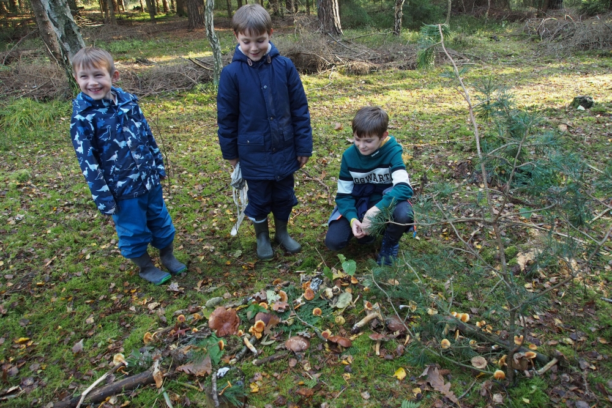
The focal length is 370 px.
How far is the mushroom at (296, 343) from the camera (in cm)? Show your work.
Endpoints: (285, 345), (310, 342)
Actual size ≈ 19.2 cm
Apparent size = sqrt((310 - 285)^2 + (345 - 342)^2) = 25 px
Distance = focal length * actual size / apparent size = 370 * 19.2 / 25 = 284.2 cm
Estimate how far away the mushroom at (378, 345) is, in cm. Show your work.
Endpoints: (379, 333), (379, 355)
Actual size ≈ 17.2 cm
Apparent size = 355 - 333 = 22 px
Distance = focal length * actual size / apparent size = 370 * 17.2 / 22 = 289.3 cm
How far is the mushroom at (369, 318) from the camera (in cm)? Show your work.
Endpoints: (351, 330), (382, 315)
Actual size ≈ 27.3 cm
Apparent size = sqrt((382 - 351)^2 + (330 - 315)^2) = 34 px
Distance = focal length * actual size / apparent size = 370 * 27.3 / 34 = 297.1 cm
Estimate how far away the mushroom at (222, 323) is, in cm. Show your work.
Endpoints: (208, 321), (240, 321)
Actual size ≈ 24.9 cm
Apparent size = 240 - 208 = 32 px
Distance = focal length * actual size / apparent size = 370 * 24.9 / 32 = 287.9 cm
